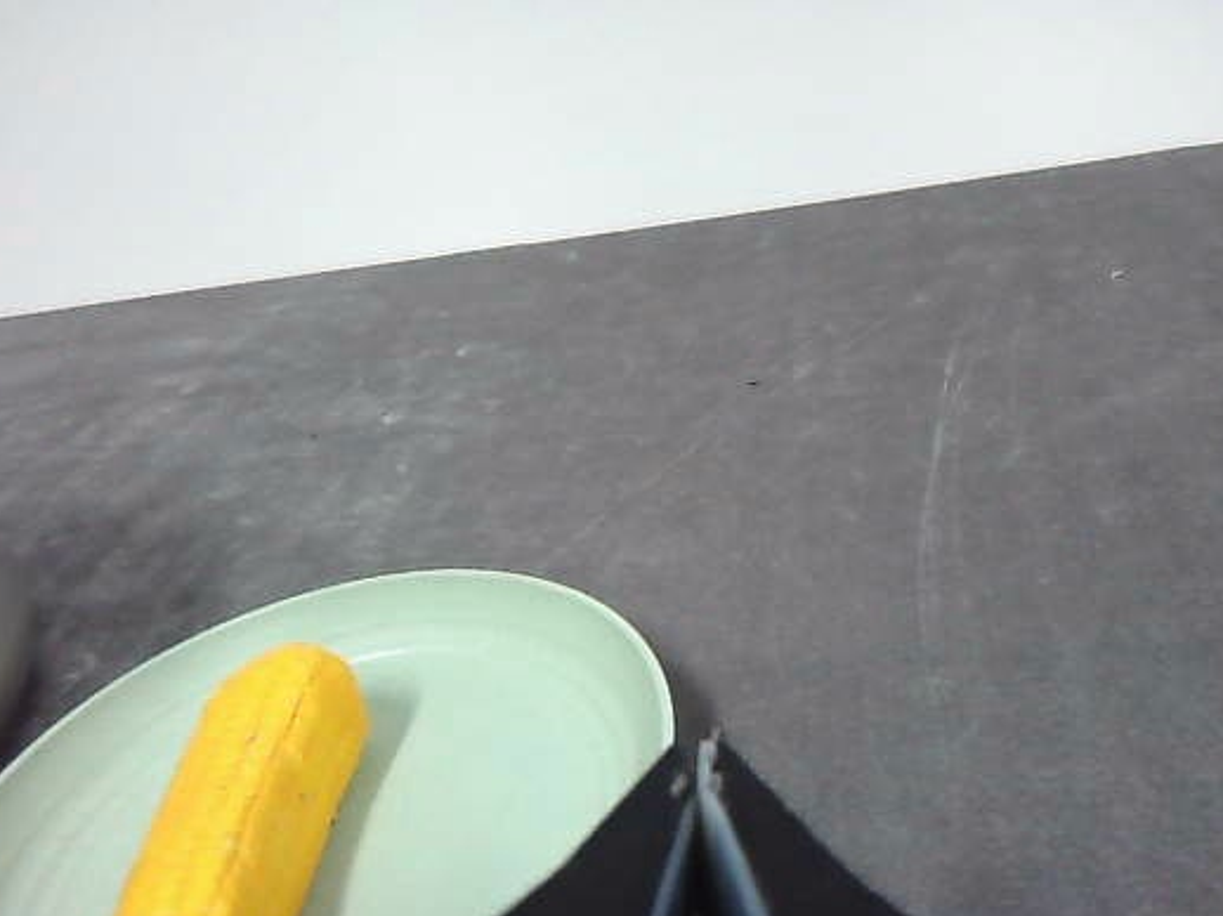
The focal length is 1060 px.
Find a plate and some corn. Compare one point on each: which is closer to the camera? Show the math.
Plate: pixel (520, 702), depth ≈ 33.0 cm
Corn: pixel (216, 891), depth ≈ 24.3 cm
Depths: 24.3 < 33.0
Closer to the camera: corn
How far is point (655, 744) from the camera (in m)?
0.285
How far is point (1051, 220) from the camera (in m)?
0.635
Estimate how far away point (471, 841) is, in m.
0.289
